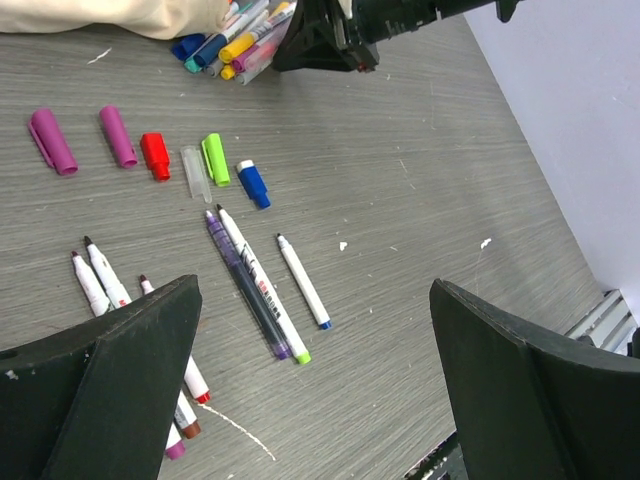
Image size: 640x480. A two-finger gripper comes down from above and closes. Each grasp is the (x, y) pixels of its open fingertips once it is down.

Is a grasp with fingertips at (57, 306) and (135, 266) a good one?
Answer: Yes

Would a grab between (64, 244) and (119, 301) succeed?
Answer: No

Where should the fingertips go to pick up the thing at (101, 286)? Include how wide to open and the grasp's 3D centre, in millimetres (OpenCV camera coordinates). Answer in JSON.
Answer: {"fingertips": [[57, 292], [127, 260]], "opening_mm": 41, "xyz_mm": [-134, 20, 231]}

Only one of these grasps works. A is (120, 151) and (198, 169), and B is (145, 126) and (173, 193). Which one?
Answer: B

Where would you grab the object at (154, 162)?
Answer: [[144, 116], [166, 206]]

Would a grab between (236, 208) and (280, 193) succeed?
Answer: Yes

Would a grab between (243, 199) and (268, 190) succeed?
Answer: Yes

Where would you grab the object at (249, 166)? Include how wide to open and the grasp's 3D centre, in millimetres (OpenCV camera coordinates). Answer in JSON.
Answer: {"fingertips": [[234, 192], [268, 182]], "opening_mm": 34, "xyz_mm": [-55, -44, 318]}

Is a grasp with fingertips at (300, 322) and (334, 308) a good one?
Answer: Yes

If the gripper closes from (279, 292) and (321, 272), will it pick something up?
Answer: Yes

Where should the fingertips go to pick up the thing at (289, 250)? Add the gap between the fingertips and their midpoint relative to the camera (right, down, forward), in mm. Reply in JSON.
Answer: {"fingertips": [[286, 289], [314, 275]], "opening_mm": 30, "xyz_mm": [-15, 32, 313]}

